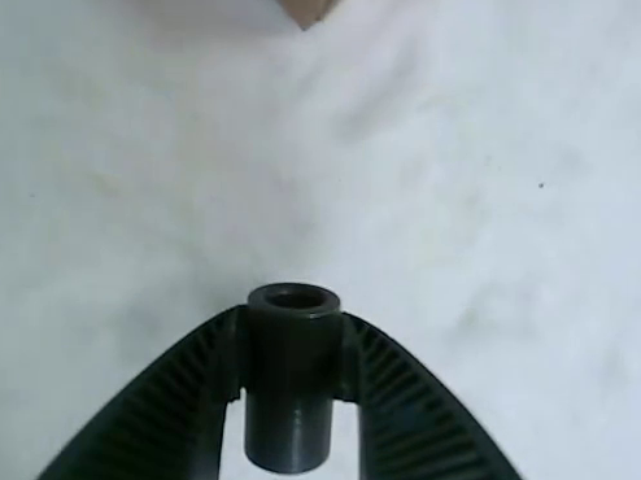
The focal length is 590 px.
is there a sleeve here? yes
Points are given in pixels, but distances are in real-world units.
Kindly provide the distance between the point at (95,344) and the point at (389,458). It's about 99 millimetres.
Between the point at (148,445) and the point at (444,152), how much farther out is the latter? It's 80 millimetres deeper.
